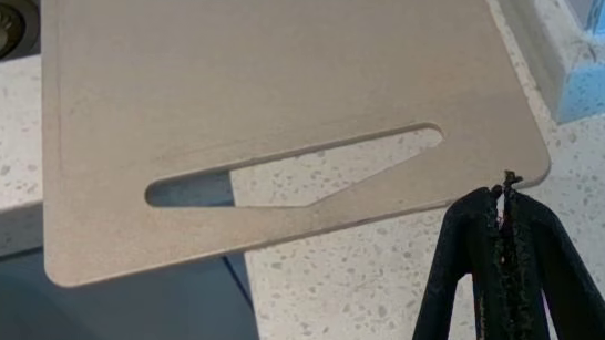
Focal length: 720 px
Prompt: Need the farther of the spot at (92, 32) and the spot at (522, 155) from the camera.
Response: the spot at (92, 32)

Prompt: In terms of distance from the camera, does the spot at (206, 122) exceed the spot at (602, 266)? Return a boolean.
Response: true

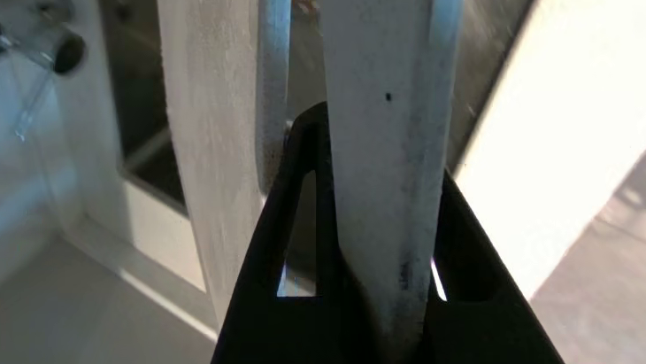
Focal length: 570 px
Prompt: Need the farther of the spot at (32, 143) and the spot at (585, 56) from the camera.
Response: the spot at (32, 143)

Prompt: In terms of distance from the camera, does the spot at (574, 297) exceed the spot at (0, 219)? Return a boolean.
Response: true

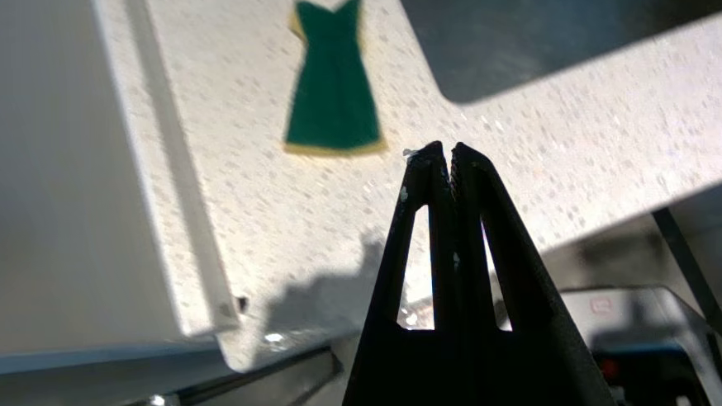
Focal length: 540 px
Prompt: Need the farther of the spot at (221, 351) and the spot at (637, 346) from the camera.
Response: the spot at (637, 346)

